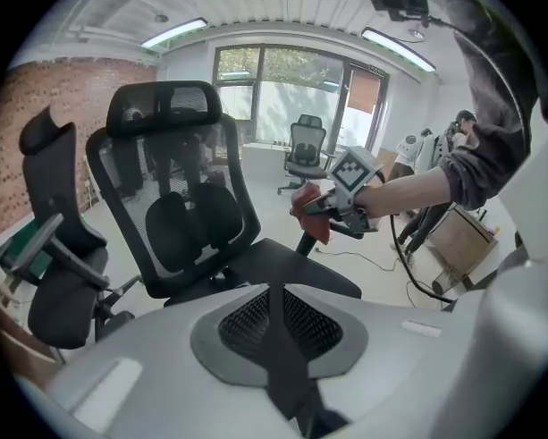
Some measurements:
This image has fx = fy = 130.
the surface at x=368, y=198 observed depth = 22.0 centimetres
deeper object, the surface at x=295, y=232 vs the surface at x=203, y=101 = The surface at x=295, y=232
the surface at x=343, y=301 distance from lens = 7.0 centimetres
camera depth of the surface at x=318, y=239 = 33.1 centimetres
